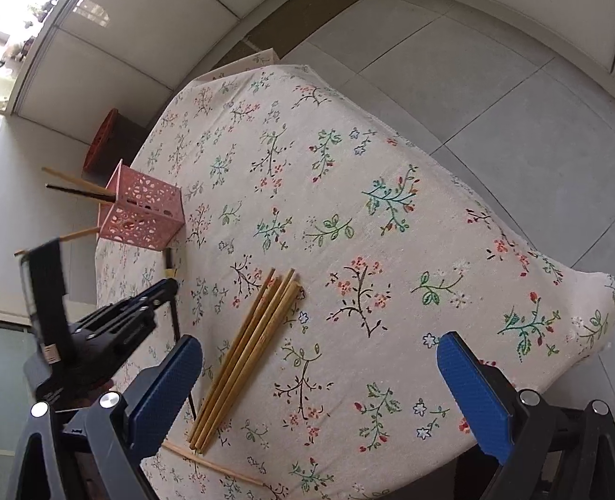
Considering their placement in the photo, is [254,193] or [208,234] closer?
[254,193]

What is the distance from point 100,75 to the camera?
770 mm

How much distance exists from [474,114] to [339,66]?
14.78 inches

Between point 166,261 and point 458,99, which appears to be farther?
point 458,99

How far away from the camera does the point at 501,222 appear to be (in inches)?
7.21

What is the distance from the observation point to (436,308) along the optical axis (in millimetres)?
173

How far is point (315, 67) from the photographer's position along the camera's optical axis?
0.683m

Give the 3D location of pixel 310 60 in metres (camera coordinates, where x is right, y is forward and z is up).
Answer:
(0.004, 0.702, 0.534)

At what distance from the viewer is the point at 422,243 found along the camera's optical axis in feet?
0.615

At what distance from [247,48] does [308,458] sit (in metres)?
1.228

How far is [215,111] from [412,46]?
487 millimetres

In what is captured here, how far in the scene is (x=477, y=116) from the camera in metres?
0.426

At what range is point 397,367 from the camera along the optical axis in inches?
7.01

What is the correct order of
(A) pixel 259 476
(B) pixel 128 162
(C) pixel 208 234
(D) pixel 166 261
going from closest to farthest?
1. (A) pixel 259 476
2. (C) pixel 208 234
3. (D) pixel 166 261
4. (B) pixel 128 162

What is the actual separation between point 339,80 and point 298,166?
49.8cm

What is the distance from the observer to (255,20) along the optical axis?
920 mm

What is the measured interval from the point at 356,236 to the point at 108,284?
53.4 centimetres

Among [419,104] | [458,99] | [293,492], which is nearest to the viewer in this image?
[293,492]

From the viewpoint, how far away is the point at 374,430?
17.4cm

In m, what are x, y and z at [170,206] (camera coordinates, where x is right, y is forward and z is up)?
(-0.178, 0.349, 0.057)

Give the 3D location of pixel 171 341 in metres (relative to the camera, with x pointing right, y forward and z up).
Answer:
(-0.172, 0.326, -0.113)

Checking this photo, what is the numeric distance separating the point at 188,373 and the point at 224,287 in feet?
0.630

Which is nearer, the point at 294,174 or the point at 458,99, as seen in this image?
the point at 294,174
